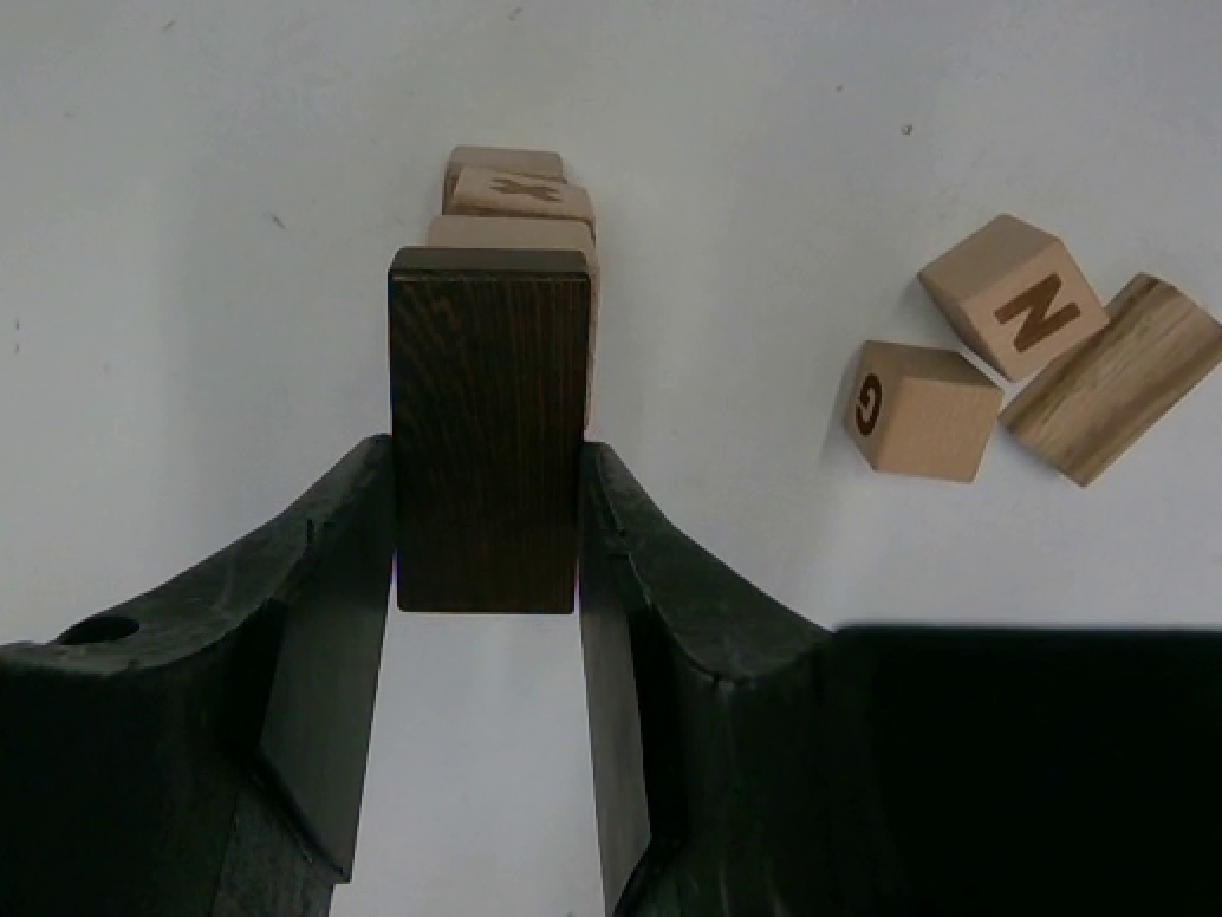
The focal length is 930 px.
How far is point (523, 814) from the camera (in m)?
0.348
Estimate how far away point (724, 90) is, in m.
0.253
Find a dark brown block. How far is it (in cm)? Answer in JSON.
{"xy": [490, 424], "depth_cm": 14.6}
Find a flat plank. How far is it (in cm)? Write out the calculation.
Position in the image: (1121, 376)
Edges: (1041, 457), (1195, 303)
Span in pixels = √((1195 - 1041)² + (457 - 303)²) = 218 px
True span ≈ 5.9 cm
Depth = focal length × true span / span in pixels = 930 × 5.9 / 218 = 25.2 cm
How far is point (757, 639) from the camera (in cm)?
7.4
